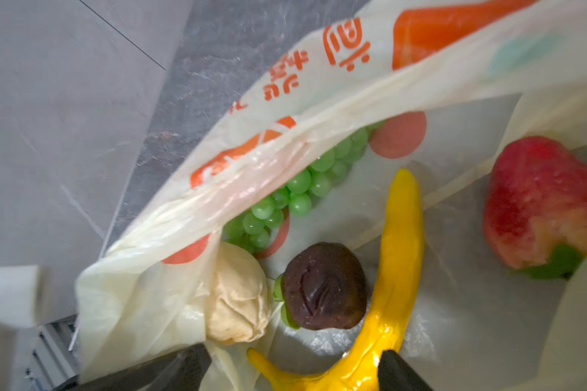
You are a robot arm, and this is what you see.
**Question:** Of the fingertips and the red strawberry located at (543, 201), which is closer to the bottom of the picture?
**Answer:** The fingertips are nearer the bottom of the picture than the red strawberry located at (543, 201).

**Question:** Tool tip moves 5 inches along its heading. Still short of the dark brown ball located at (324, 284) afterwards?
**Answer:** no

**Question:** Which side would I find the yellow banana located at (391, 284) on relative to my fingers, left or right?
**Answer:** The answer is right.

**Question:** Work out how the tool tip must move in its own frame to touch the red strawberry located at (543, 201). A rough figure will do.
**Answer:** 5 inches to the right, 2 inches up and 2 inches forward.

